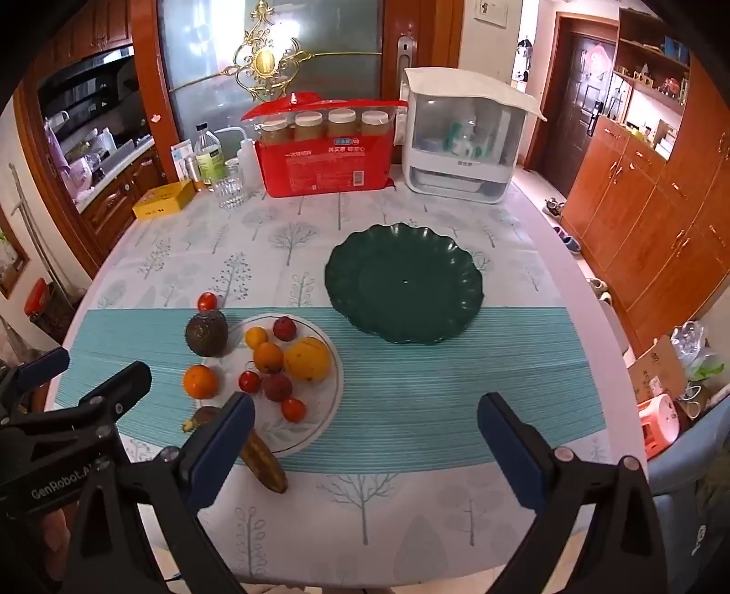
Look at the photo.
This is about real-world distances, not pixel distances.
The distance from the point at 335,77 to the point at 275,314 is 0.624 m.
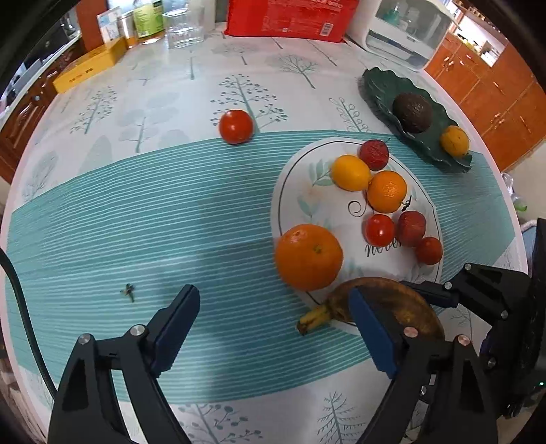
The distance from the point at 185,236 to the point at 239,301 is 0.065 m.
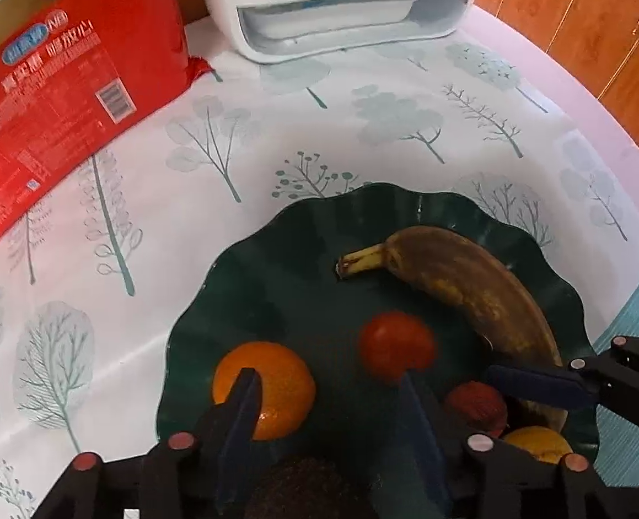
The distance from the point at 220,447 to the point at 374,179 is 0.186 m.
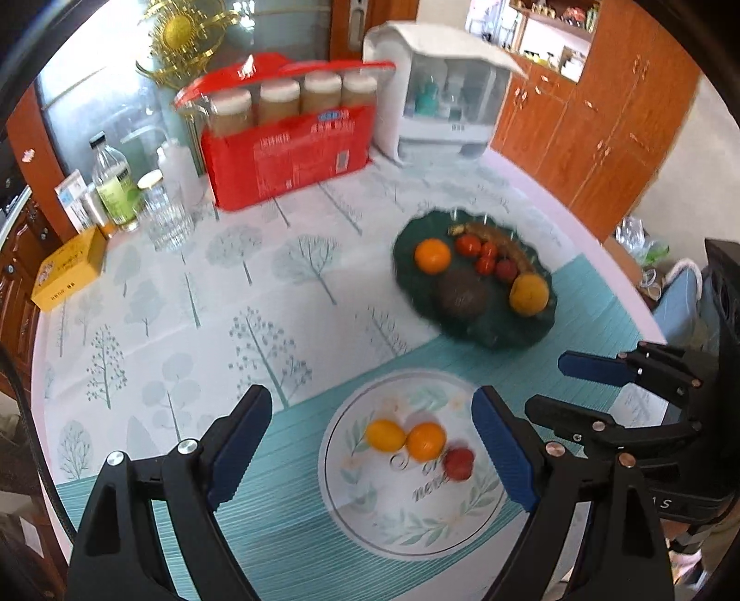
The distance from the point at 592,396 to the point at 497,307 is 0.200 m.
